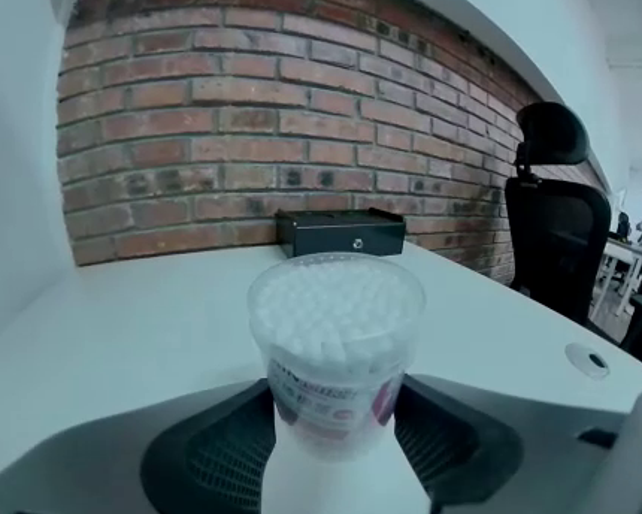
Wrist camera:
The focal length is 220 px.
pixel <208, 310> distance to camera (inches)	10.3
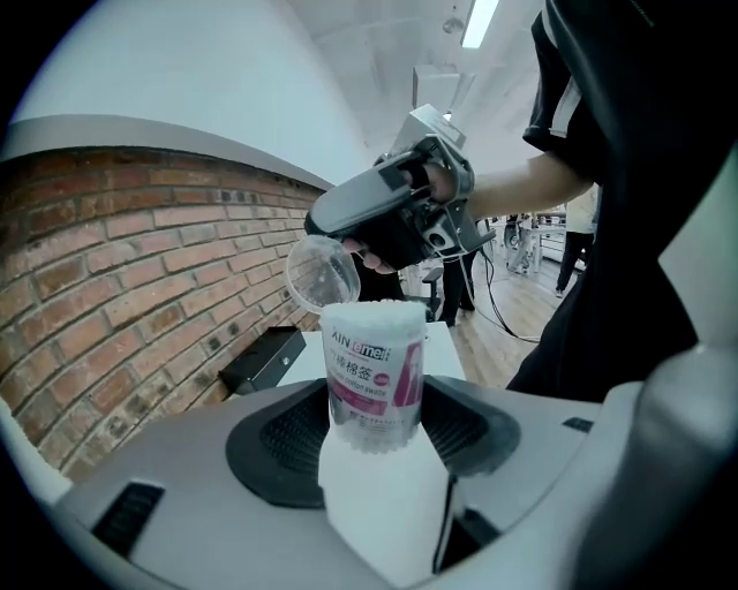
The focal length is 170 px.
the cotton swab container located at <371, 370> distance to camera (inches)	2.4
